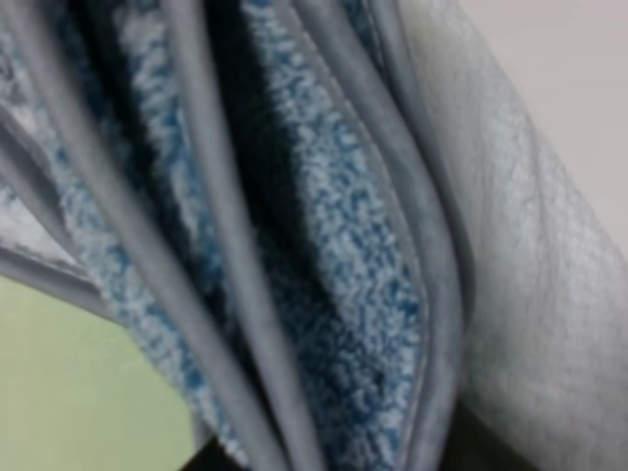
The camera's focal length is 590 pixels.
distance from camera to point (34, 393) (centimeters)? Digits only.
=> 21.8
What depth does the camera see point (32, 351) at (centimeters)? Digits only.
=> 22.0
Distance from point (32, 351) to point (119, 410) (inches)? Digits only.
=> 1.5
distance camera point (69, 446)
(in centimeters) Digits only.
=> 21.5
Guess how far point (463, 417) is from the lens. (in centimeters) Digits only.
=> 9.2
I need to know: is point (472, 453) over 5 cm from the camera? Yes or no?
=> yes
